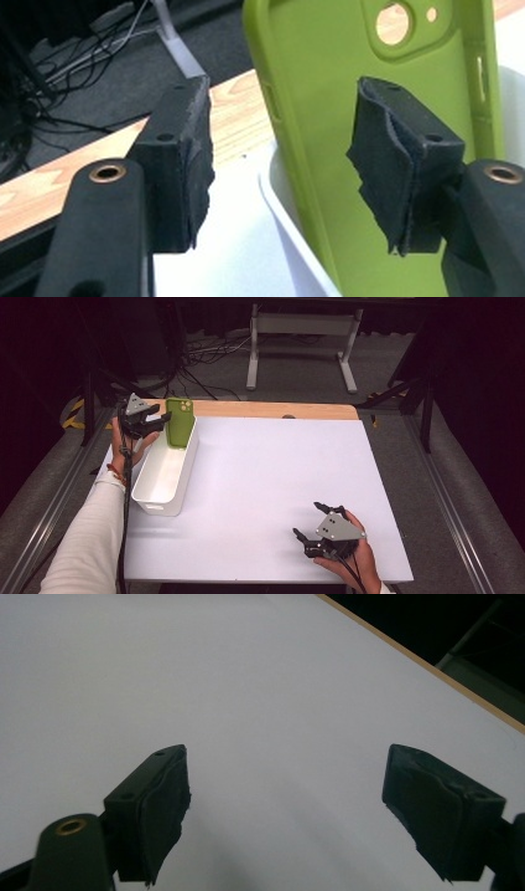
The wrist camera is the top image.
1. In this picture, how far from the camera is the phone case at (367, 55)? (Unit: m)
0.120 m
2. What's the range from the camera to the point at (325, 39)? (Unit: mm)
114 mm
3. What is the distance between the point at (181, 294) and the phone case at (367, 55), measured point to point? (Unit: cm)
14.6 cm
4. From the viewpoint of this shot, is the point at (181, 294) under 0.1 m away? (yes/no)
no
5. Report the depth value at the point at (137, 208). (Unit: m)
0.065 m
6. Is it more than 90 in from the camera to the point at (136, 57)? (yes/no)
no
